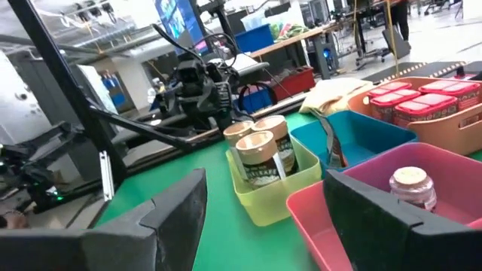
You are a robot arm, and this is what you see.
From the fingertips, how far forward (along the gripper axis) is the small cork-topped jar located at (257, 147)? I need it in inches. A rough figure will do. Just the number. 8
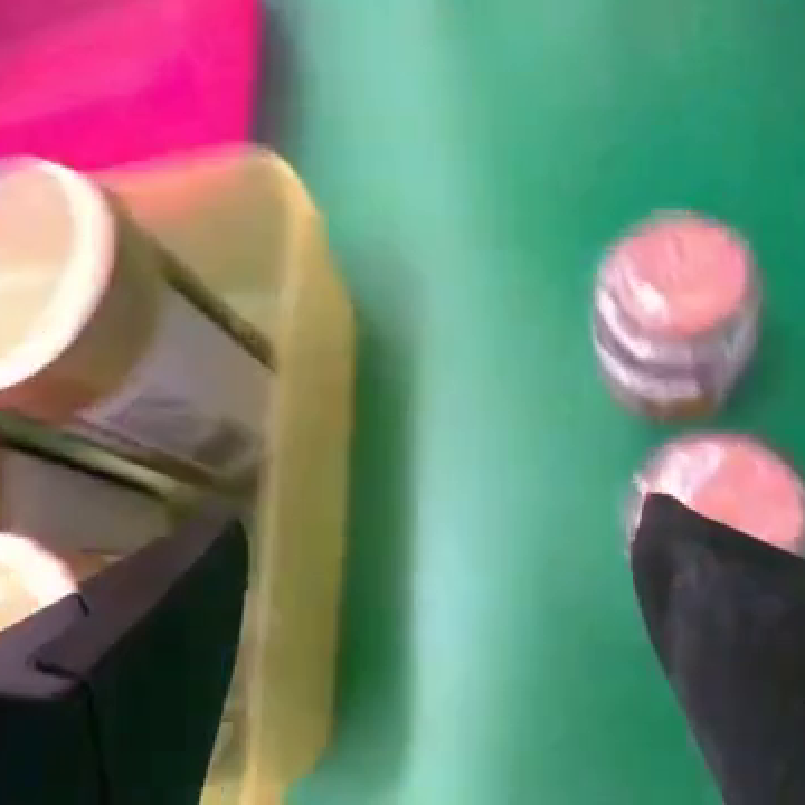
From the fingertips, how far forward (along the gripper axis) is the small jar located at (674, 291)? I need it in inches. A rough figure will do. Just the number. 4
